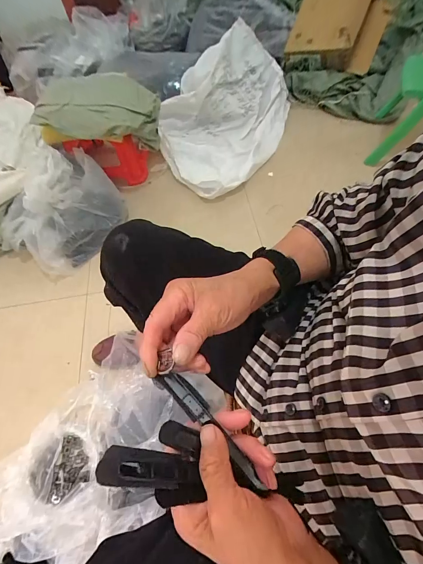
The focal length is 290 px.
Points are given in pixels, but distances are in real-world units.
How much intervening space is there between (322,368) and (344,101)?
1.441 meters

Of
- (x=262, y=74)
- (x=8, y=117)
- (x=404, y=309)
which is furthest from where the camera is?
(x=262, y=74)

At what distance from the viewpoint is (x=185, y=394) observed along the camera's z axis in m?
0.228

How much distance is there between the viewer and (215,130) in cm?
131.5

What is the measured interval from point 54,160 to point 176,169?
0.457m

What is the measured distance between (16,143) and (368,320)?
1344mm

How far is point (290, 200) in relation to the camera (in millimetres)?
1209

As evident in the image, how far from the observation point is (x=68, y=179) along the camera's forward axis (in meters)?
1.003

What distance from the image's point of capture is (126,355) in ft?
1.871

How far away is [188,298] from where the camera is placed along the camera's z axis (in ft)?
0.852

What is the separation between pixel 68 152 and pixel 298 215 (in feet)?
3.131

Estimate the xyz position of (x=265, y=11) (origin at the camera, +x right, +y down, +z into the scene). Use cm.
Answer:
(23.5, -118.1, 125.5)

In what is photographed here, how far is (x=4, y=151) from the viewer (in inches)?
42.32

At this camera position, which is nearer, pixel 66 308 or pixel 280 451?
pixel 280 451

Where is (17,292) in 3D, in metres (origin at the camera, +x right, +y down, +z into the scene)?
(-0.681, 0.038, 1.008)

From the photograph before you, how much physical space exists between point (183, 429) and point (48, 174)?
0.974 m

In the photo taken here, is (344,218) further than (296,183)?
No

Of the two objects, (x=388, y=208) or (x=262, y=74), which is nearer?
(x=388, y=208)

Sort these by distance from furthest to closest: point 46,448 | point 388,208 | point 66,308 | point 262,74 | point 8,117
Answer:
1. point 262,74
2. point 8,117
3. point 66,308
4. point 46,448
5. point 388,208

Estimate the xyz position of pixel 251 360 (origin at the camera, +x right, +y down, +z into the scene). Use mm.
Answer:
(53, 105, 384)

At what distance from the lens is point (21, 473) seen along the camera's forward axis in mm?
656

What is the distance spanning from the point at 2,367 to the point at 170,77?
1.296 m

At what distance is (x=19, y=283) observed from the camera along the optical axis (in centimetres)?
102.8
